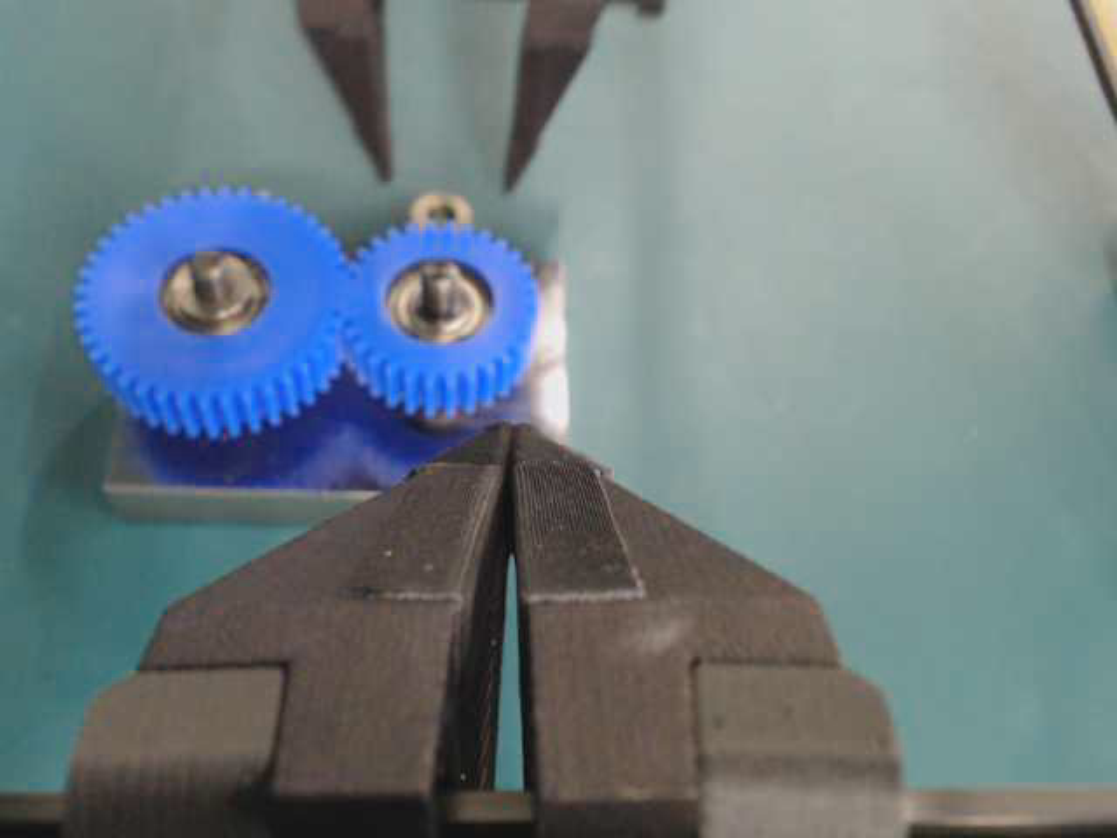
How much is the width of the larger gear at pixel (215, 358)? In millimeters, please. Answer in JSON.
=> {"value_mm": 82}
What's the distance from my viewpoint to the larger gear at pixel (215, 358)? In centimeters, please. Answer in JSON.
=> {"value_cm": 33.8}
